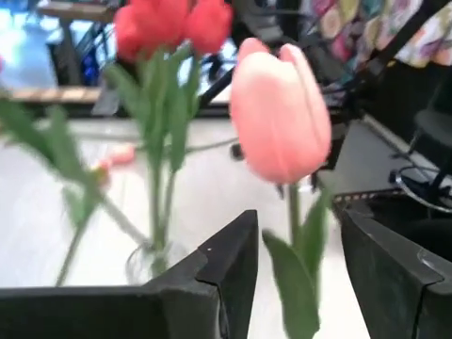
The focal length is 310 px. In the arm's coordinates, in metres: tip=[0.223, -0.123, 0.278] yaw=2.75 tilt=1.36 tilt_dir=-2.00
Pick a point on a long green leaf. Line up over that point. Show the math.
Long green leaf: pixel (295, 286)
Where the gripper would land: (289, 264)
Error right in the picture ≈ 0.004 m
Error up in the picture ≈ -0.002 m
Picture right, in the arm's axes = (cos(yaw), sin(yaw)) = (cos(2.75), sin(2.75)) = (-0.924, 0.382)
Picture up, in the arm's axes = (-sin(yaw), cos(yaw)) = (-0.382, -0.924)
Move = error right × picture right + error up × picture up = 0.004 × (-0.924, 0.382) + (-0.002) × (-0.382, -0.924) = (-0.003, 0.003) m
Goal = tip + move = (0.223, -0.123) + (-0.003, 0.003) = (0.220, -0.120) m
Length of the move = √((-0.003)² + 0.003²) = 0.004 m
Lined up before the move (within 0.02 m)? 0.004 < 0.02, so yes
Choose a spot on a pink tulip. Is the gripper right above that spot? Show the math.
Pink tulip: pixel (298, 147)
Where the gripper would land: (289, 264)
Error right in the picture ≈ -0.006 m (measured in the arm's xy plane; from this camera angle, the point appears right of the landing spot)
Error up in the picture ≈ 0.012 m
Picture right, in the arm's axes = (cos(yaw), sin(yaw)) = (cos(2.75), sin(2.75)) = (-0.924, 0.382)
Picture up, in the arm's axes = (-sin(yaw), cos(yaw)) = (-0.382, -0.924)
Move = error right × picture right + error up × picture up = -0.006 × (-0.924, 0.382) + 0.012 × (-0.382, -0.924) = (0.001, -0.013) m
Goal = tip + move = (0.223, -0.123) + (0.001, -0.013) = (0.224, -0.136) m
Length of the move = √(0.001² + (-0.013)²) = 0.013 m
Lined up (within 0.02 m)? 0.013 < 0.02, so yes
